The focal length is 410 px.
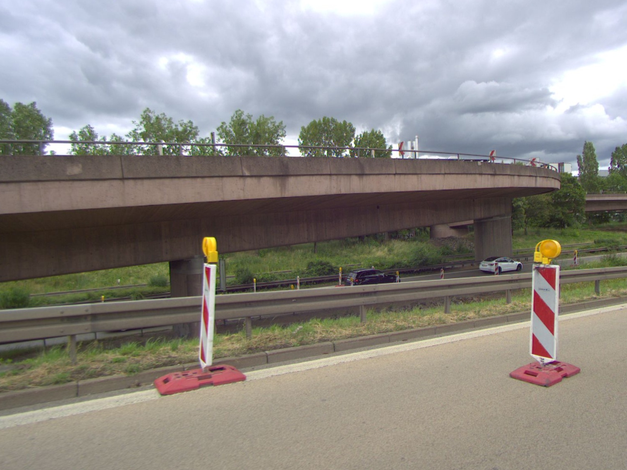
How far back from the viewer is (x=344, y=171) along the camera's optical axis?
44.9ft

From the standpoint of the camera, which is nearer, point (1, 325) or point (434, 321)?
point (434, 321)

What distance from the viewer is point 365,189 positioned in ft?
47.2

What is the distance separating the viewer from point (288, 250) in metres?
56.2

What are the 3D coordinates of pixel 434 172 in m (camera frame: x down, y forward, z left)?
(-2.49, 16.42, -5.00)

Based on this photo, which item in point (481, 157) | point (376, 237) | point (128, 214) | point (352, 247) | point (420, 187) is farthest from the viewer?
point (376, 237)

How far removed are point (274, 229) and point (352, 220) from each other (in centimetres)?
415

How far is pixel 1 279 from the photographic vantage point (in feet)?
41.2

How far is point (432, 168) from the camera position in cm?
1629

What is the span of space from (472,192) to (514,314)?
17655mm

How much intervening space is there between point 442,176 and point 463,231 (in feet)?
207

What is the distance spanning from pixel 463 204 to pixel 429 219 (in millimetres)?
4360

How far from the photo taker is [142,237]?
1432cm

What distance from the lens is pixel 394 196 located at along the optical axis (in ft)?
62.0

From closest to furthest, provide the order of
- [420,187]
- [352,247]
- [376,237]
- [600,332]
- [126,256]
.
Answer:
1. [600,332]
2. [126,256]
3. [420,187]
4. [352,247]
5. [376,237]

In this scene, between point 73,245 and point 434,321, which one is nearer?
point 434,321

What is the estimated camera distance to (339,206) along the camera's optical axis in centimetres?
1871

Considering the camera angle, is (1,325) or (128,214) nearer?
(128,214)

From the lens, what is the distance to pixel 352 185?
13.9 m

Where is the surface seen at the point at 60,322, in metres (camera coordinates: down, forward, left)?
(5.01, 25.50, 15.02)

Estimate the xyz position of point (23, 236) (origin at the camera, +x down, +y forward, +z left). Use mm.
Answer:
(36, 12826, 8569)

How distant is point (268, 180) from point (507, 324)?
7688mm

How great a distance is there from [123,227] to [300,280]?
2137 cm
